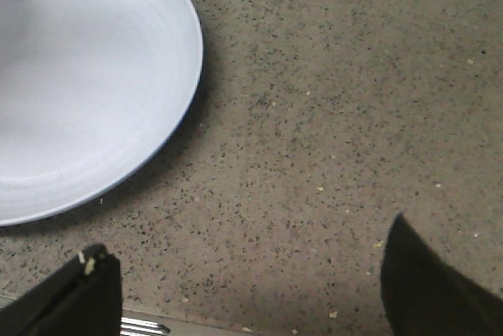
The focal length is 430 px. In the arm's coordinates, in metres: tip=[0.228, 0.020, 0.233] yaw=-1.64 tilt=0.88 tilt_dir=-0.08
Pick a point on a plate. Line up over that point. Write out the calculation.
Plate: pixel (82, 46)
Spot straight below the gripper: (251, 335)
Error right in the picture ≈ -0.115 m
Error up in the picture ≈ 0.195 m
Picture right, in the arm's axes = (cos(yaw), sin(yaw)) = (cos(-1.64), sin(-1.64)) = (-0.069, -0.998)
Picture up, in the arm's axes = (-sin(yaw), cos(yaw)) = (0.998, -0.069)
Move = error right × picture right + error up × picture up = -0.115 × (-0.069, -0.998) + 0.195 × (0.998, -0.069) = (0.203, 0.101) m
Target = tip + move = (0.228, 0.020) + (0.203, 0.101) = (0.431, 0.121) m
Length of the move = √(0.203² + 0.101²) = 0.227 m
Already lined up (within 0.02 m)? 0.227 ≥ 0.02, so no
